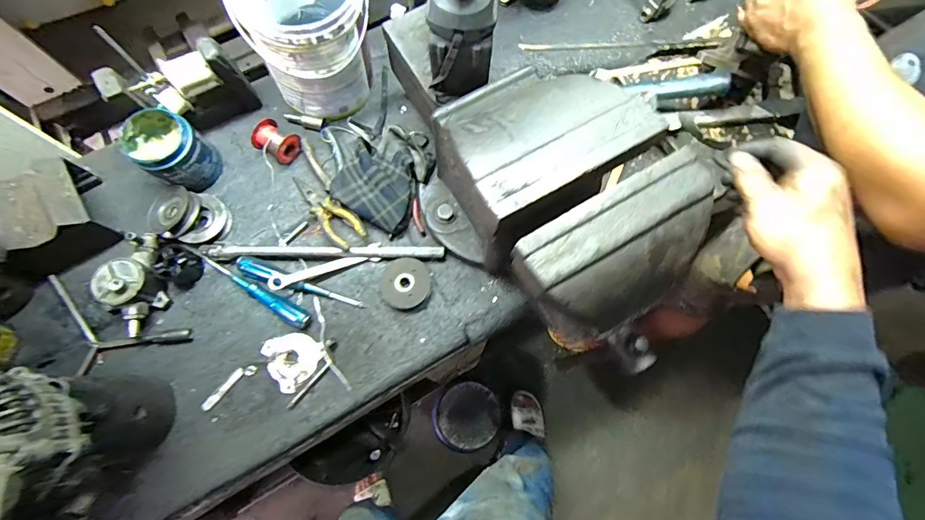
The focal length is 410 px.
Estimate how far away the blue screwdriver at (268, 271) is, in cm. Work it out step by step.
Edges: (238, 258), (360, 307)
Physical span parallel to the image plane ≈ 19.8 cm
Span in the image = √((360 − 238)² + (307 − 258)²) = 131 px
Distance from the camera = focal length × physical span / span in the image = 410 × 19.8 / 131 = 62.0 cm
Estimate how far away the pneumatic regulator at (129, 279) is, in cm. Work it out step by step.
Edges: (158, 235), (94, 300)
Physical span parallel to the image plane ≈ 13.3 cm
Span in the image = √((158 − 94)² + (300 − 235)²) = 91 px
Distance from the camera = focal length × physical span / span in the image = 410 × 13.3 / 91 = 59.9 cm
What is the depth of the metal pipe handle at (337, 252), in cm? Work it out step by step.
Edges: (201, 251), (445, 251)
Physical span parallel to the image plane ≈ 37.4 cm
Span in the image = 445 − 201 = 244 px
Distance from the camera = focal length × physical span / span in the image = 410 × 37.4 / 244 = 62.8 cm
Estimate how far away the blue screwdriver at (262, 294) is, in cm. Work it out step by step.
Edges: (203, 257), (308, 325)
Physical span parallel to the image plane ≈ 18.9 cm
Span in the image = √((308 − 203)² + (325 − 257)²) = 125 px
Distance from the camera = focal length × physical span / span in the image = 410 × 18.9 / 125 = 62.0 cm
